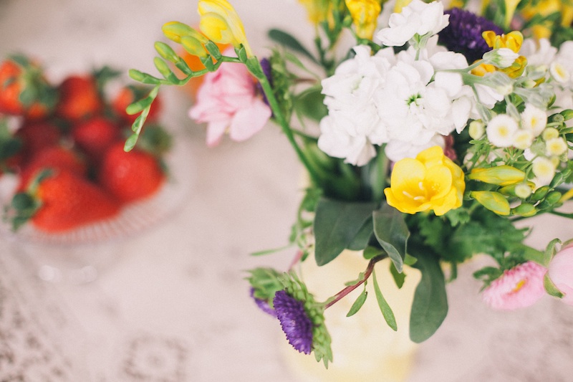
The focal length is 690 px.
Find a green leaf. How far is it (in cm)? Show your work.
Position in the image: (427, 298)
Edge pixels: (424, 340), (431, 252)
Span in the image = √((431 − 424)² + (340 − 252)²) = 88 px
Physical span ≈ 4.7 cm
Distance from the camera = focal length × physical span ÷ span in the image = 690 × 4.7 ÷ 88 = 36.9 cm
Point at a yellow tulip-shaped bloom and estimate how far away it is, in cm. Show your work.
Position in the image: (426, 183)
Edge pixels: (384, 190), (463, 178)
Span in the image = √((463 − 384)² + (190 − 178)²) = 80 px
Physical span ≈ 3.7 cm
Distance from the camera = focal length × physical span ÷ span in the image = 690 × 3.7 ÷ 80 = 31.9 cm
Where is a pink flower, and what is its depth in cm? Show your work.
Position in the image: (230, 104)
Edge pixels: (223, 63), (235, 140)
Span in the image = √((235 − 223)² + (140 − 63)²) = 78 px
Physical span ≈ 4.2 cm
Distance from the camera = focal length × physical span ÷ span in the image = 690 × 4.2 ÷ 78 = 37.2 cm
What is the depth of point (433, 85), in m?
0.318
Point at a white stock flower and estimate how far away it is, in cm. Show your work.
Position in the image: (354, 107)
Edge pixels: (345, 160), (367, 47)
Span in the image = √((367 − 345)² + (160 − 47)²) = 115 px
Physical span ≈ 5.6 cm
Distance from the camera = focal length × physical span ÷ span in the image = 690 × 5.6 ÷ 115 = 33.6 cm
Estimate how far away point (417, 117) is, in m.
0.319
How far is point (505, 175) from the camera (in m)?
0.309
